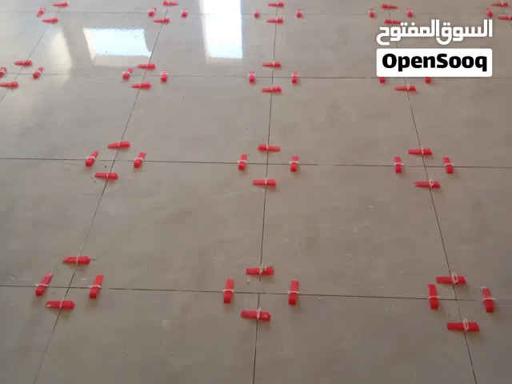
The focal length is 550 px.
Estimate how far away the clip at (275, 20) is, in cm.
290.4
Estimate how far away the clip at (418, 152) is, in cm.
213.7
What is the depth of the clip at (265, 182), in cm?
203.6
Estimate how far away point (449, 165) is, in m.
2.069
